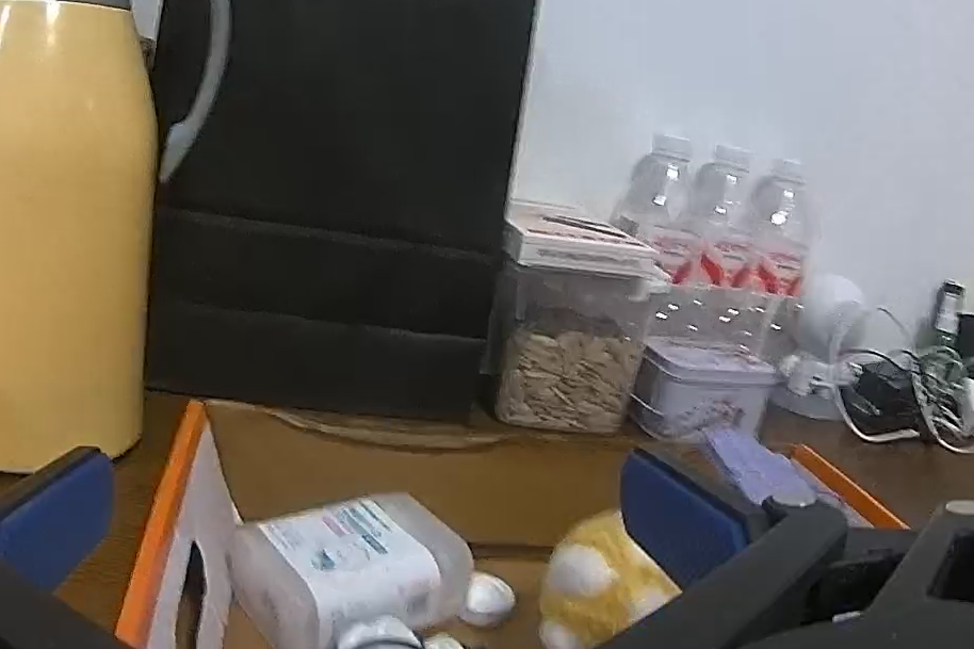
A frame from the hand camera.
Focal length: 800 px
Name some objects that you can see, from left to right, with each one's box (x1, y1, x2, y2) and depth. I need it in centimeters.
- clear plastic food container: [493, 206, 663, 434]; 53.8 cm
- white plastic bottle: [613, 133, 700, 282]; 64.3 cm
- white plastic tub: [632, 339, 778, 441]; 56.0 cm
- white plastic bottle: [678, 145, 752, 287]; 65.1 cm
- white plastic bottle: [734, 160, 816, 295]; 65.4 cm

